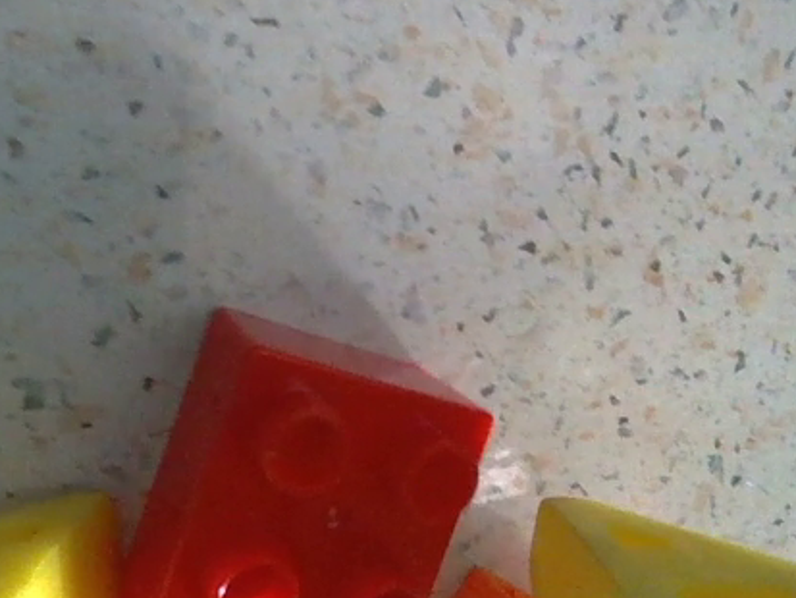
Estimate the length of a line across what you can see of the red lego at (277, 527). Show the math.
Physical size ≈ 3.4 cm
Edges: (153, 485), (432, 581)
Size in pixels = √((432 − 153)² + (581 − 485)²) = 295 px
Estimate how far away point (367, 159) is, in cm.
9.7
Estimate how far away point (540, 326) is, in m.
0.110
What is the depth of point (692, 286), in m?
0.118
